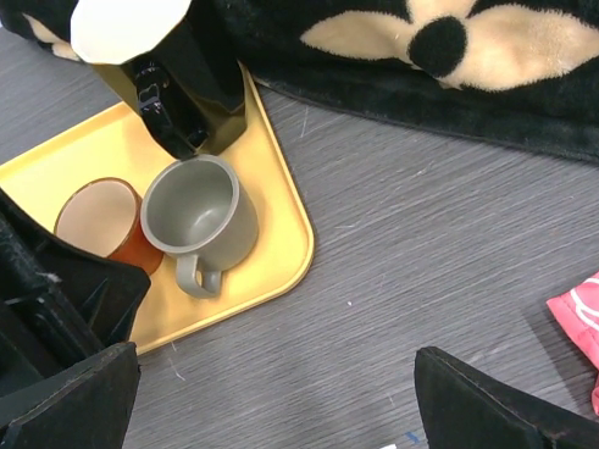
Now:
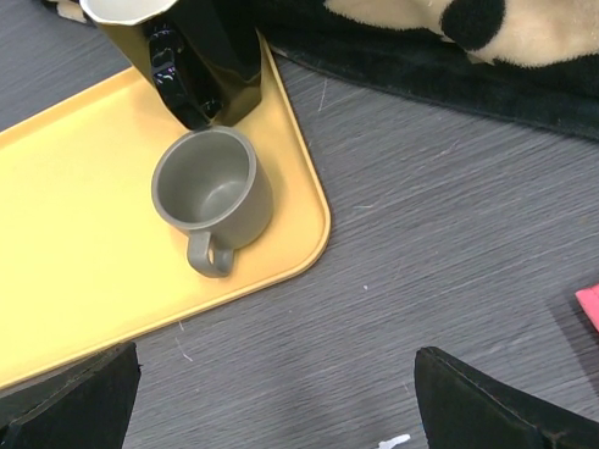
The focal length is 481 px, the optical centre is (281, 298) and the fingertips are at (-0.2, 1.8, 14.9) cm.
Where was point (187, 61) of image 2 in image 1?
[173, 95]
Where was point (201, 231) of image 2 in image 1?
[189, 254]
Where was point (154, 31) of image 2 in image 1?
[140, 69]
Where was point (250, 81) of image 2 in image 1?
[234, 111]
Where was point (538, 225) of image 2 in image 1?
[512, 238]
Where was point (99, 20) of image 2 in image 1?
[89, 60]
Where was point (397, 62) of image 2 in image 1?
[372, 90]
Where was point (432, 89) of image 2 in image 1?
[406, 113]
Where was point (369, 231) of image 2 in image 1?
[351, 249]
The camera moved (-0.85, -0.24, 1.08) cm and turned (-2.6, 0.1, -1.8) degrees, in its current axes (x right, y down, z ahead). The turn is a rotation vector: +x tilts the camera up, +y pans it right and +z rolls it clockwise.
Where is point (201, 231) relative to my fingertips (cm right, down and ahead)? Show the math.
Same point in image 1: (189, 254)
Lens distortion: small
Corrected for the turn = (189, 254) rotated by (2.6, -0.1, 1.8) degrees = (189, 229)
Shift in x = 189 - 201 = -12 px
Pixels from centre = 189 - 281 = -92 px
Depth = (focal length * move right - pixels from centre * move ahead) / shift = (481 * (-0.85) - (-92) * 1.08) / (-12) = (-408.85 - (-99.36)) / (-12) = -309.49 / (-12) = 25.8 cm
Right of the camera = (x - centre x) * depth / focal length = (201 - 281) * 25.8 / 481 = -4.3 cm
Down from the camera = (y - centre y) * depth / focal length = (231 - 298) * 25.8 / 481 = -3.6 cm
From the fingertips = (right, down, depth) - fingertips = (-4.3, -3.6, 25.8) - (-0.2, 1.8, 14.9) = (-4.1, -5.4, 10.9) cm
Between the fingers? no
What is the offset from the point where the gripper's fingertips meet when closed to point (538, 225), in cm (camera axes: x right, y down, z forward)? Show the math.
Same point in image 1: (512, 238)
Lens distortion: small, but the parallax is too slight for a reliable depth
Estimated depth ≈ 26.6 cm
Right of the camera ≈ 14.4 cm
Down from the camera ≈ -4.1 cm
From the fingertips = (right, down, depth) - fingertips = (14.4, -4.1, 26.6) - (-0.2, 1.8, 14.9) = (14.6, -5.9, 11.7) cm
Between the fingers? no
